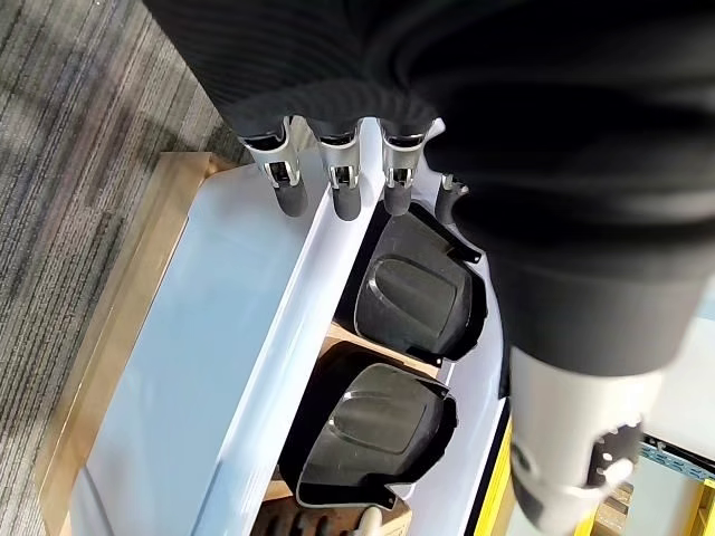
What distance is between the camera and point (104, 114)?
49.6 centimetres

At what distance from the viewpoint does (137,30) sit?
1.649ft

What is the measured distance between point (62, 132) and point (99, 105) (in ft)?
0.20

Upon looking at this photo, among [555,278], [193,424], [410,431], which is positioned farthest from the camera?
[410,431]

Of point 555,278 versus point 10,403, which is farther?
point 10,403

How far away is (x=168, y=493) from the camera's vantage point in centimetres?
23.9

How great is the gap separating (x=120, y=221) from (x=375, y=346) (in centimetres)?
43.9

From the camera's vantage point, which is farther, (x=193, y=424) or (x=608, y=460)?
(x=193, y=424)

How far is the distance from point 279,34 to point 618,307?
0.07 meters

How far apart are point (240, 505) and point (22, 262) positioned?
19.75 inches

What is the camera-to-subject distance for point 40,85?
1.480ft

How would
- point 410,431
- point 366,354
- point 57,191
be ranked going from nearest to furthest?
point 366,354 → point 410,431 → point 57,191

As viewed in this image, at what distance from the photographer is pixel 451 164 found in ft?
0.20

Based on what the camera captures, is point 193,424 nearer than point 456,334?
Yes

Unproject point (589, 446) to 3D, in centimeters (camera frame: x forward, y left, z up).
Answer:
(6.5, -4.1, -2.9)

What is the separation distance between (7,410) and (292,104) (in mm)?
664

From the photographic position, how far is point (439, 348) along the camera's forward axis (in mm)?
473

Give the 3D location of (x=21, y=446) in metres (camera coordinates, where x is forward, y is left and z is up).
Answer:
(0.501, 0.498, -0.229)

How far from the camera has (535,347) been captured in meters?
0.06

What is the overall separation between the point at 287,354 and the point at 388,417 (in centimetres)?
22.9

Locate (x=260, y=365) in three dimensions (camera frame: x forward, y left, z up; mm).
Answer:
(205, 61, -46)

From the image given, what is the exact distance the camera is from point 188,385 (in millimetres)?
275

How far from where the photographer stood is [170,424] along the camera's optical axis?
0.891ft
